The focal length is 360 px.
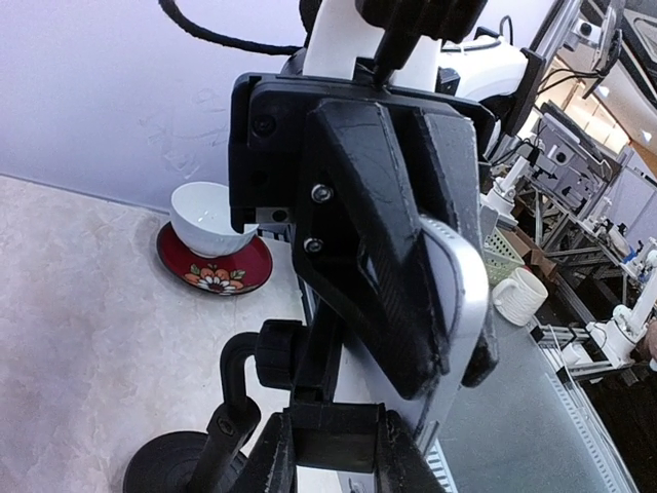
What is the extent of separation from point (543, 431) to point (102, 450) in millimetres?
582

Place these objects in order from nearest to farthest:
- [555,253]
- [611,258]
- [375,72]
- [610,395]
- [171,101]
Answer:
[375,72] < [171,101] < [610,395] < [611,258] < [555,253]

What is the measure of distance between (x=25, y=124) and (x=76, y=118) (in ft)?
0.34

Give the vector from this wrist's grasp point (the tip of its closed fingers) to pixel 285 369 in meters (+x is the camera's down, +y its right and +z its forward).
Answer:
(-0.009, -0.016, 0.026)

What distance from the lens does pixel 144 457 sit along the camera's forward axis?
0.23m

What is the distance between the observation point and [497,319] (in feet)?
2.18

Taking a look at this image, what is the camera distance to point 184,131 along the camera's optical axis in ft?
1.68

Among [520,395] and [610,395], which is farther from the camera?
[610,395]

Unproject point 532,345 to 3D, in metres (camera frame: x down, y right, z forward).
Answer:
(0.201, 0.414, 0.644)

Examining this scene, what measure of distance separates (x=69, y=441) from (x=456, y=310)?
317 mm

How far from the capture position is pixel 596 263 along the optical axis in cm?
293.0

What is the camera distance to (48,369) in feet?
0.82

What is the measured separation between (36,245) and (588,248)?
3771 mm

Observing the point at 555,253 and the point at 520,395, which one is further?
the point at 555,253

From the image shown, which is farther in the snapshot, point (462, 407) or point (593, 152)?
point (593, 152)

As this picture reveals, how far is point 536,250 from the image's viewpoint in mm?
2802

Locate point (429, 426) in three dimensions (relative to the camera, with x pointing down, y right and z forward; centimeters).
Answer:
(4.3, 2.4, 7.8)

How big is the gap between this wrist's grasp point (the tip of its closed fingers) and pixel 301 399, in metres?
0.01

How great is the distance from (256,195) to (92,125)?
0.51 metres

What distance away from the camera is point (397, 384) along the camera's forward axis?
0.07 meters

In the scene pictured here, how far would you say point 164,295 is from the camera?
39.0 cm

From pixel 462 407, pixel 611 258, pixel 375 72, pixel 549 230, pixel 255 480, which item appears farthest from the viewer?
pixel 549 230

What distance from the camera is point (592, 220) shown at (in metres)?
2.64

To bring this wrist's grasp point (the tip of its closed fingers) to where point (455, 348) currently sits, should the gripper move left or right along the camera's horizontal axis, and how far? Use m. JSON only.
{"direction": "right", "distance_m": 0.024}

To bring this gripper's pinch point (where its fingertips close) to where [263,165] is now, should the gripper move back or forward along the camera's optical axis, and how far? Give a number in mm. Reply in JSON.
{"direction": "forward", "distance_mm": 25}

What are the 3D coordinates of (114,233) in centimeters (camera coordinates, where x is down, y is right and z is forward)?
(-1.8, -28.6, 42.4)

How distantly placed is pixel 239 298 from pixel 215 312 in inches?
1.72
